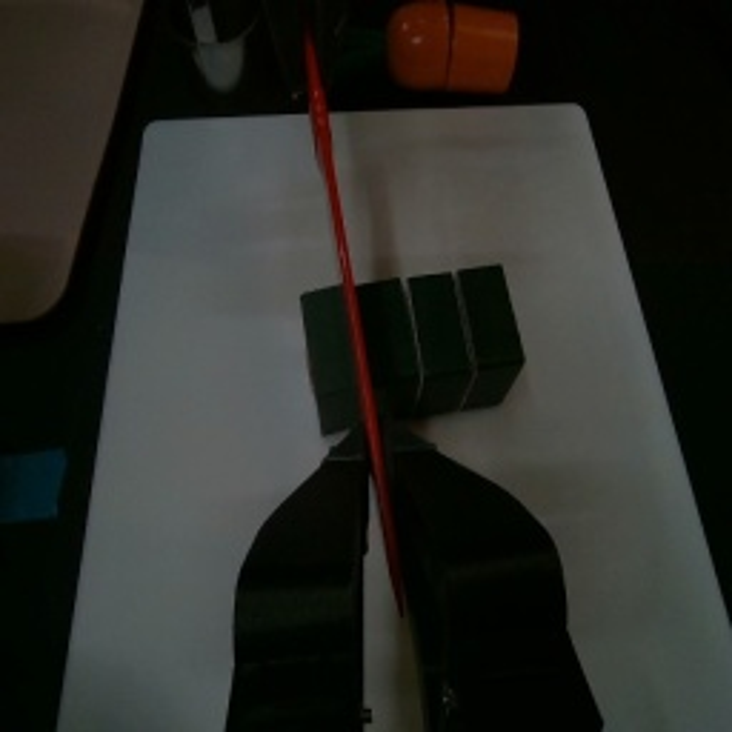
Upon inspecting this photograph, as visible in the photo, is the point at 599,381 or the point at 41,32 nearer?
the point at 599,381

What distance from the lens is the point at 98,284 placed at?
0.239 m

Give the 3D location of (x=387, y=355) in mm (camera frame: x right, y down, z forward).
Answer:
(9, -4, 184)

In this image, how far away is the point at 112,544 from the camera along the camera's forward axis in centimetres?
19.8

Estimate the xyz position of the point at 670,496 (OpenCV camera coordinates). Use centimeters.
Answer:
(14.6, 4.6, 21.3)

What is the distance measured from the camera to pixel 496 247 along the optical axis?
0.828 ft

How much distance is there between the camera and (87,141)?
26.6cm

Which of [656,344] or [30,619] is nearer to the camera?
[30,619]

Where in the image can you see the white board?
(573, 544)

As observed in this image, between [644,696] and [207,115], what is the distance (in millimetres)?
322

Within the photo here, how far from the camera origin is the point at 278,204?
0.256 meters

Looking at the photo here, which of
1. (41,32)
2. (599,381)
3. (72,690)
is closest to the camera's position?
(72,690)

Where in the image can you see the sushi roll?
(416, 344)

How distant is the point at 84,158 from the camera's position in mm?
262

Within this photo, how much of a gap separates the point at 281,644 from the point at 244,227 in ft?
0.690

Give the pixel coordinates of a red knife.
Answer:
(353, 313)

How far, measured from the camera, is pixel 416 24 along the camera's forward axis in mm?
263

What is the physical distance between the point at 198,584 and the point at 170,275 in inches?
4.81

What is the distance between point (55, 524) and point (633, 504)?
26.8cm

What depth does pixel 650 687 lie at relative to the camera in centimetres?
18.8
